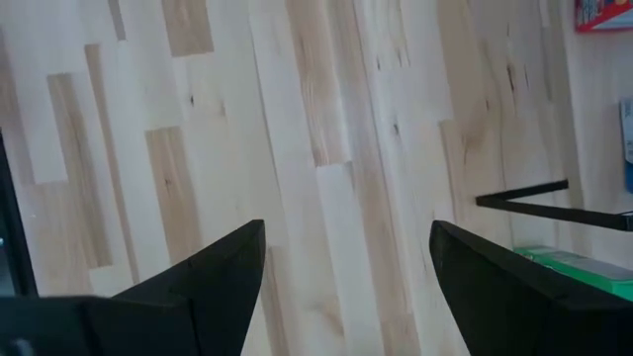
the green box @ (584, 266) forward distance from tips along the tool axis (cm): 17
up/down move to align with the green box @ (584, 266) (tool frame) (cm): 14 down
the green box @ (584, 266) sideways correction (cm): 26 to the right
